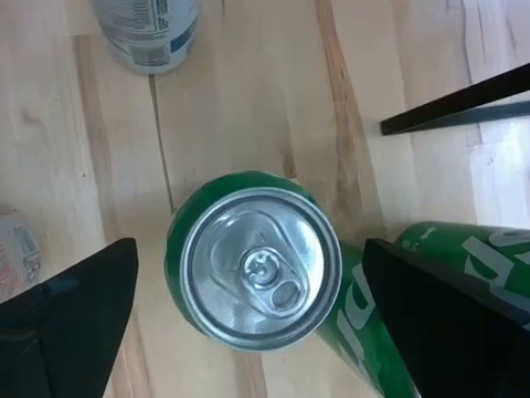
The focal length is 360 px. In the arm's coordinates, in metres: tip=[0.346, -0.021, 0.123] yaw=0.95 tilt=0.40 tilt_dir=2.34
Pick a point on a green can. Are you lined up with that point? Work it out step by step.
Green can: pixel (252, 262)
Spot straight below the gripper: (257, 253)
Offset right in the image ≈ -0.002 m
Offset up in the image ≈ -0.003 m
Image right, in the arm's axes = (cos(yaw), sin(yaw)) = (cos(0.95), sin(0.95)) = (0.582, 0.813)
Image up, in the arm's axes = (-sin(yaw), cos(yaw)) = (-0.813, 0.582)
Move = offset right · image right + offset up · image up = -0.002 · (0.582, 0.813) + (-0.003) · (-0.813, 0.582) = (0.001, -0.003) m
Goal = tip + move = (0.346, -0.021) + (0.001, -0.003) = (0.347, -0.024) m
Length of the move = √(0.001² + (-0.003)²) = 0.003 m
Lined up (within 0.02 m)? 0.003 < 0.02, so yes
